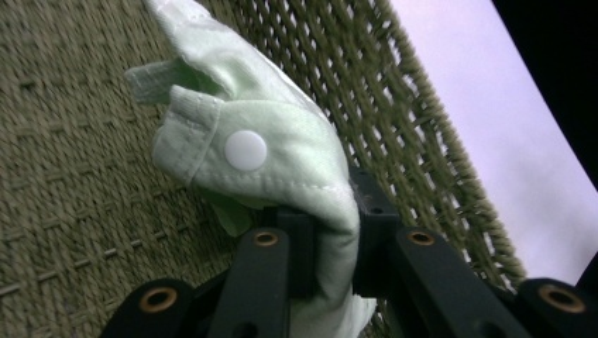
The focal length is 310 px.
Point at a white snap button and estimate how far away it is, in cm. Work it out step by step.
Location: (244, 149)
Opposite edges: (224, 150), (267, 150)
Apparent span = 267 - 224 = 43 px
True span ~ 1.1 cm
Depth = focal length * true span / apparent span = 310 * 1.1 / 43 = 7.9 cm
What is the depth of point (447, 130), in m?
0.137
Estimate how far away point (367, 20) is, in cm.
15.5
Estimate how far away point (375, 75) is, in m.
0.157
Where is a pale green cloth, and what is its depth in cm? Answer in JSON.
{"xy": [268, 162], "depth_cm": 8.2}
